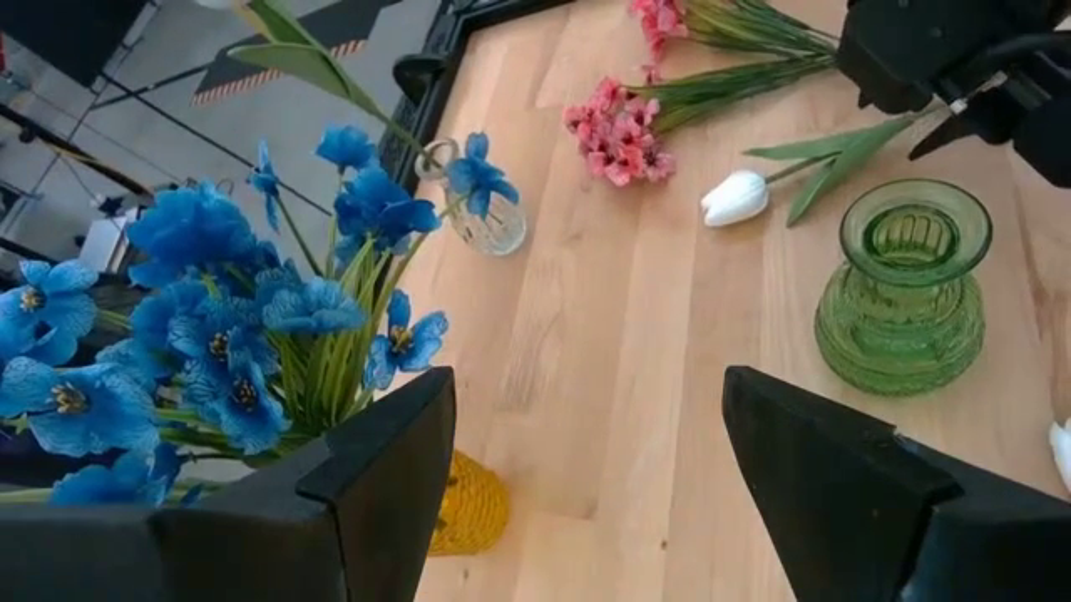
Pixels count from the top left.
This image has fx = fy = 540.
Input: Which is nearer the right edge of the frame, the green vase at pixel (x=897, y=318) or the yellow vase at pixel (x=474, y=512)?
[a] the yellow vase
[b] the green vase
Output: b
Input: Were the green vase at pixel (x=897, y=318) swapped with the yellow vase at pixel (x=474, y=512), would the green vase at pixel (x=897, y=318) move toward the right side of the frame?
[a] no
[b] yes
Output: a
